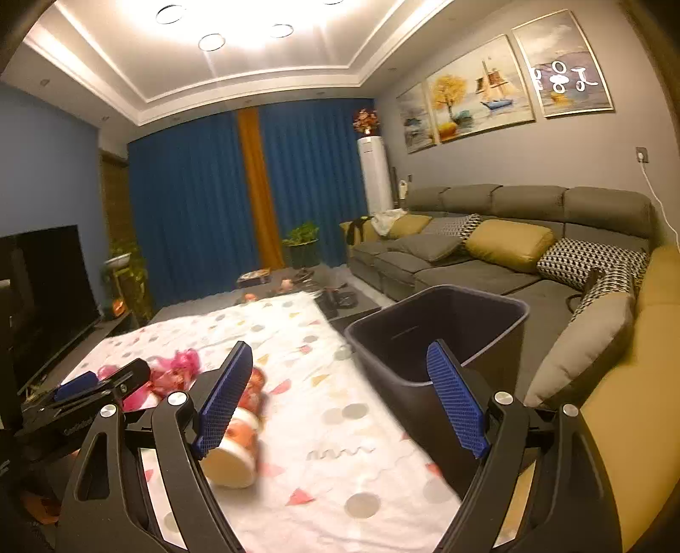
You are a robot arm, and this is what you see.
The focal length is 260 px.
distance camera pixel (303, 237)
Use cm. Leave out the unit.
164.1
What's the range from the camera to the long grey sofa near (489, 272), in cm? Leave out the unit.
142.1
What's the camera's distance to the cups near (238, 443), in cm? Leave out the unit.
21.2
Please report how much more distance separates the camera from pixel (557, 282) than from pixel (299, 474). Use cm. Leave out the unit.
82.7
